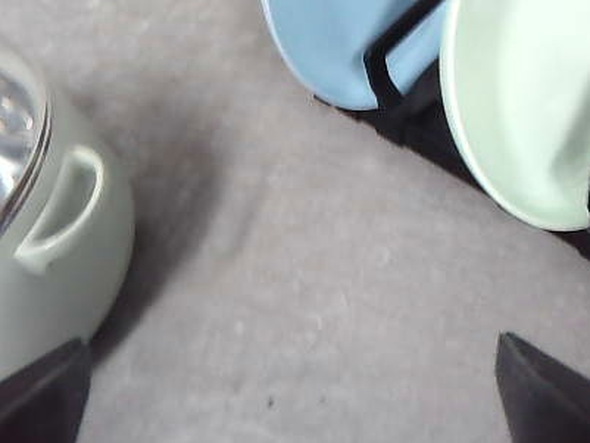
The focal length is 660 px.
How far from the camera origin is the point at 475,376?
390mm

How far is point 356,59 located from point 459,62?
14.9 centimetres

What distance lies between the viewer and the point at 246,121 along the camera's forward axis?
54.3 centimetres

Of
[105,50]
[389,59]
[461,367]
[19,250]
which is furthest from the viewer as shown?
[105,50]

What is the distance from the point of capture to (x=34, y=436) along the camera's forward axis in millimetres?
102

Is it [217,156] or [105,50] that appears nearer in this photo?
[217,156]

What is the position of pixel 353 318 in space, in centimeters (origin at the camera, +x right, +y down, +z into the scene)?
(3.8, 6.2, 42.7)

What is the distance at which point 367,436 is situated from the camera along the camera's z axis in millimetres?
385

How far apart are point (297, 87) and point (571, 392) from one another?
0.47 meters

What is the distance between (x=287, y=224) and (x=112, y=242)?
0.403ft

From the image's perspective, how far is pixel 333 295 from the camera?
0.44 m

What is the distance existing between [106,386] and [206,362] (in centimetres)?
6.9

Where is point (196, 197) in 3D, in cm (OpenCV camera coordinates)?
(-7.6, -1.8, 51.2)

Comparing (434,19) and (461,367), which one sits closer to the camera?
(461,367)

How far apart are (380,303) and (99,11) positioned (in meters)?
0.44

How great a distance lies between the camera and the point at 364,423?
1.280ft

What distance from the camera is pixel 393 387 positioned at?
397 millimetres

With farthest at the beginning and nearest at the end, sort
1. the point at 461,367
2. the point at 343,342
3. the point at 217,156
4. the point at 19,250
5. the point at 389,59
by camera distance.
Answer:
1. the point at 217,156
2. the point at 389,59
3. the point at 343,342
4. the point at 461,367
5. the point at 19,250

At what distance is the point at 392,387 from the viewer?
39.7cm

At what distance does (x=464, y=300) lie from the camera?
0.42 metres

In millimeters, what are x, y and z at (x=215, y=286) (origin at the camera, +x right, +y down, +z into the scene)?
(-55, 45, 465)

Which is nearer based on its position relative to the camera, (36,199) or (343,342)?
(36,199)

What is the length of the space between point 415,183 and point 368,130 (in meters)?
0.06
